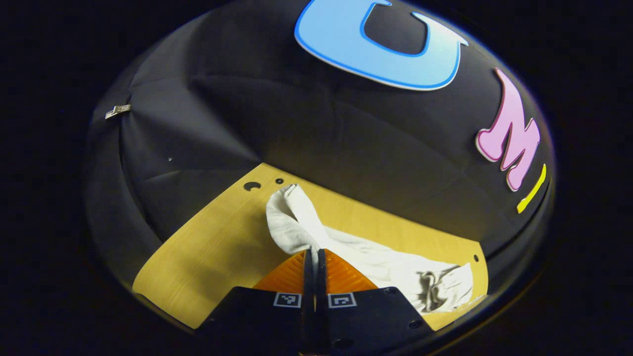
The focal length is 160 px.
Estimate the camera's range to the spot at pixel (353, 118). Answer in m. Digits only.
0.258
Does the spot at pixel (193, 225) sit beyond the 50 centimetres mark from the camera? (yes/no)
no
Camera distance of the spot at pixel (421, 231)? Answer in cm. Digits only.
40.4
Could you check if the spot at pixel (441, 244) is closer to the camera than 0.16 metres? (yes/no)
no
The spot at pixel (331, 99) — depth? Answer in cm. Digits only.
24.2
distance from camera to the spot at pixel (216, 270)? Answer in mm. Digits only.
197
